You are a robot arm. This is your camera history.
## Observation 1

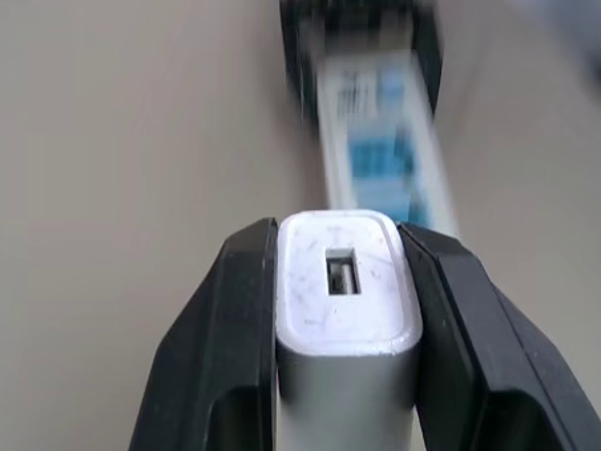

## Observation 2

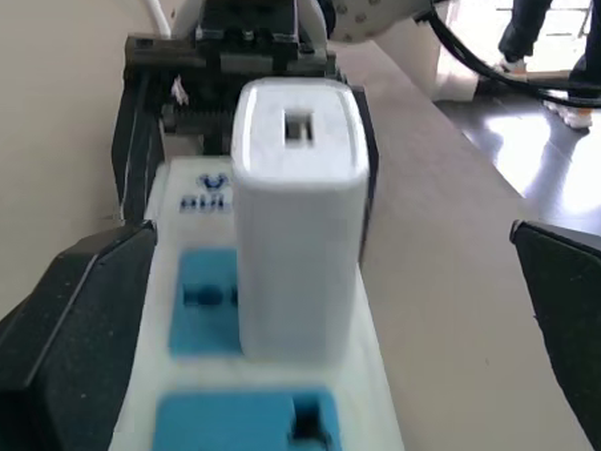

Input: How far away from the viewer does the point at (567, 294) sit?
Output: 8.6 cm
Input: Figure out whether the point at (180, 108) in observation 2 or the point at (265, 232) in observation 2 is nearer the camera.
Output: The point at (265, 232) in observation 2
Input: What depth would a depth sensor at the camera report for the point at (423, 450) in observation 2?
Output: 14.0 cm
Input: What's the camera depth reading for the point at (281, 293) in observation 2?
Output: 10.6 cm
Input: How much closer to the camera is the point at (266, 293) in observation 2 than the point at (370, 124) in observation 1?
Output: 15.7 cm
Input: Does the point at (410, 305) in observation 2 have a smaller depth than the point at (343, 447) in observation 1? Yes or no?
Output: No
